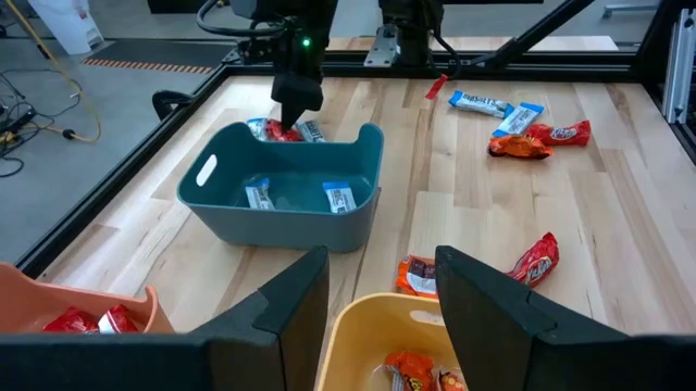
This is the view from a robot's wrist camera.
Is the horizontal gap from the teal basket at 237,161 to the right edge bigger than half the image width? yes
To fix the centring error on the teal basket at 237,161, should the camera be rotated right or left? left
